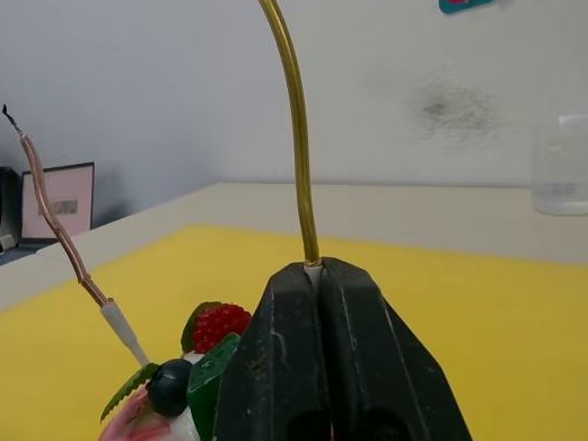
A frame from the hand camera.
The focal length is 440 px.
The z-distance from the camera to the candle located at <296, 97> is 9.3 cm.
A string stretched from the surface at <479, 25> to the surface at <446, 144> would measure 15.5 cm.
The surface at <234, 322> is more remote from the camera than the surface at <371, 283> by 5.1 cm.
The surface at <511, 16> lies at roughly 53.8 cm from the camera.
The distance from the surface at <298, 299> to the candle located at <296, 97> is 4.3 cm.
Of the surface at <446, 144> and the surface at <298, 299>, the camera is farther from the surface at <446, 144>.
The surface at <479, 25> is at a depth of 56.2 cm.
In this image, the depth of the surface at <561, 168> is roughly 46.8 cm.
